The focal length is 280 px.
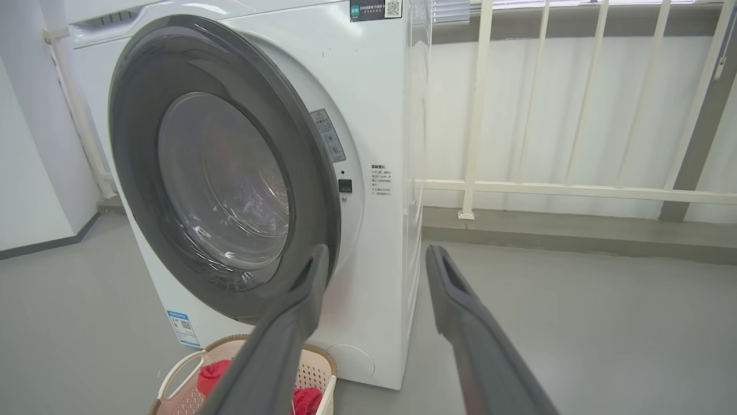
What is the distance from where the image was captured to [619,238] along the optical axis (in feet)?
3.603

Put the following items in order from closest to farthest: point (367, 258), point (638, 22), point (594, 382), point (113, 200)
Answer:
1. point (367, 258)
2. point (594, 382)
3. point (638, 22)
4. point (113, 200)

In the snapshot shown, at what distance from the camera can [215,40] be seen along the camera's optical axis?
1.165 ft

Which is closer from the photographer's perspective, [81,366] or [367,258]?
[367,258]

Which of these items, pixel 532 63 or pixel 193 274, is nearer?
pixel 193 274

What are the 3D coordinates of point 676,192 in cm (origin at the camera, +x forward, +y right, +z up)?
(109.8, 127.7, 16.6)

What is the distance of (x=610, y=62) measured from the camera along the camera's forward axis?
1032 millimetres

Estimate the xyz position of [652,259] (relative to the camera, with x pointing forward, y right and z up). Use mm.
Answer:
(1079, 1143, -107)

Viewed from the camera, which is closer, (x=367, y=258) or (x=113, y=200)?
(x=367, y=258)

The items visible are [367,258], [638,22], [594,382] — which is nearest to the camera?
[367,258]

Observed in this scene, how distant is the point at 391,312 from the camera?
1.711 feet

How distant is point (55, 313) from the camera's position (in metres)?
0.927

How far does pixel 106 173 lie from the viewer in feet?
5.597

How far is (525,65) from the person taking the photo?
1.105m

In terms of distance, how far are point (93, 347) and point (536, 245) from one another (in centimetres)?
159.3

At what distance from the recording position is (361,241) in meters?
0.477

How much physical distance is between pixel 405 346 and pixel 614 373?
0.513 meters

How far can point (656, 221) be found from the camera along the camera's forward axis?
4.010 ft

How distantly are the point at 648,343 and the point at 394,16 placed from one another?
38.91 inches

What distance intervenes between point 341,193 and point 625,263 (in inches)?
48.10

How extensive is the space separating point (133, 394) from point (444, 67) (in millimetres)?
1497

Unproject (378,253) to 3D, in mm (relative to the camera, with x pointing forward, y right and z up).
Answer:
(478, 19, -36)

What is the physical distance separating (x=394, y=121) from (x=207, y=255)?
18.03 inches
